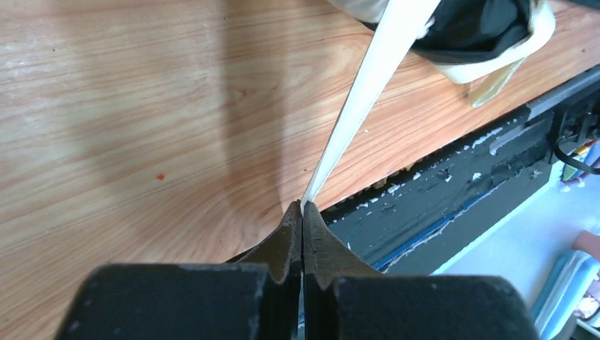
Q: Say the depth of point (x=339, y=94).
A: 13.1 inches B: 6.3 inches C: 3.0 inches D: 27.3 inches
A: B
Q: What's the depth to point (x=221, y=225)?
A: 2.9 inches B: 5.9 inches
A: B
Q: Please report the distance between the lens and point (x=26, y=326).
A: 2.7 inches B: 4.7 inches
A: B
